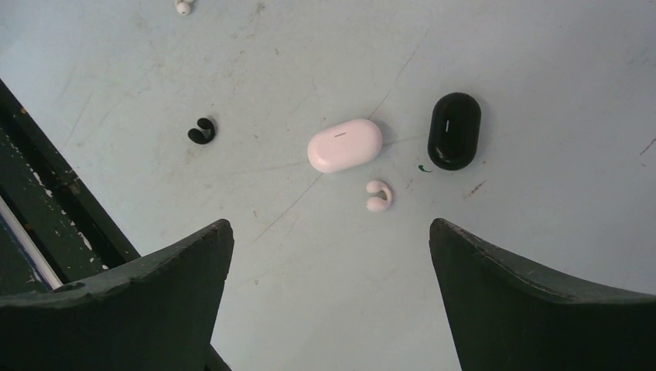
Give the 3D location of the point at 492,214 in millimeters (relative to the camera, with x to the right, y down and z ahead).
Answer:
(136, 24, 280)

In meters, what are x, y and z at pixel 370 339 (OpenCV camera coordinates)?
(0.034, 0.131, 0.283)

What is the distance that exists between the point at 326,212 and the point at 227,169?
10.8cm

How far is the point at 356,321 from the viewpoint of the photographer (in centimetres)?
28.7

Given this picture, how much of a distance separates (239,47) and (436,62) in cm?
19.9

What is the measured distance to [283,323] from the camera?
0.976 feet

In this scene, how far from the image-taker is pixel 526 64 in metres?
0.293

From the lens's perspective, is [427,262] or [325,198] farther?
[325,198]

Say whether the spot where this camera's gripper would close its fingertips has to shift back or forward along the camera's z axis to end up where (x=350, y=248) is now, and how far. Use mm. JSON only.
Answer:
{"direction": "forward", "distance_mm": 147}

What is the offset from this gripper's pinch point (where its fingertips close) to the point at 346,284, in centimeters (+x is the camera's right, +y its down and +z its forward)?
(1.4, 6.9, 14.3)

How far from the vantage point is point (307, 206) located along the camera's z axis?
0.309 meters

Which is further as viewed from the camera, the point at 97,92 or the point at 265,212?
the point at 97,92

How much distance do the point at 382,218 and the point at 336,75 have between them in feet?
0.472

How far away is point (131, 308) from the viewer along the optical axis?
7.5 cm

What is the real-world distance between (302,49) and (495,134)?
0.655ft

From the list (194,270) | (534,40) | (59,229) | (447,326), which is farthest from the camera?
(59,229)

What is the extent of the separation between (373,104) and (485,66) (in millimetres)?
106

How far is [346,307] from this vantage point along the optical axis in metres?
0.290

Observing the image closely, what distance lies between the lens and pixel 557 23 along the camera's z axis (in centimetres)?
29.3

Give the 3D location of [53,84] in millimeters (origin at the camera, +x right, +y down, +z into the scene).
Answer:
(-321, -118, 382)

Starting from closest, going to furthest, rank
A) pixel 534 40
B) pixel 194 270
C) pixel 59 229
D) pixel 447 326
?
1. pixel 194 270
2. pixel 447 326
3. pixel 534 40
4. pixel 59 229

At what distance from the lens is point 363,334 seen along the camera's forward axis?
0.933 ft

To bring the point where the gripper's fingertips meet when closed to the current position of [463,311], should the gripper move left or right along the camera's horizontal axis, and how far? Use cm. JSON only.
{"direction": "right", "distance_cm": 4.5}

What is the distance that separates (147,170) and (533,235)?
36.9cm

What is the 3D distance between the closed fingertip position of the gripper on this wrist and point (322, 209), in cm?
15.7

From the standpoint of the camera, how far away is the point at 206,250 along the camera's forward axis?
0.390 feet

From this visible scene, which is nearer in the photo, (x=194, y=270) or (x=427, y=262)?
(x=194, y=270)
